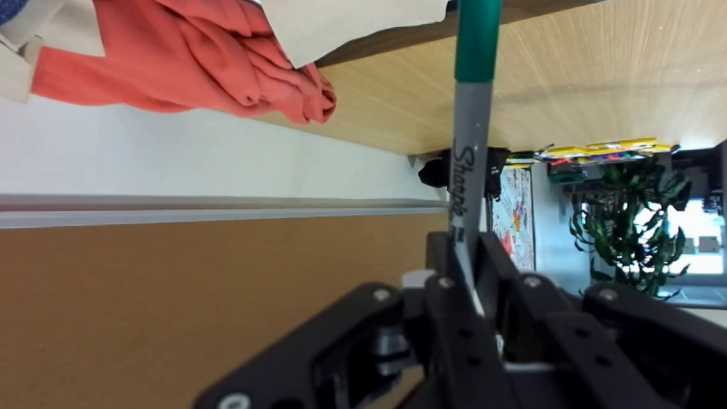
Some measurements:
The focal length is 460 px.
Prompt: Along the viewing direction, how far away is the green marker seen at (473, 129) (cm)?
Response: around 14.6 cm

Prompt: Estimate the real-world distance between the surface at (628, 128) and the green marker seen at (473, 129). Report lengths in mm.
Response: around 1251 mm

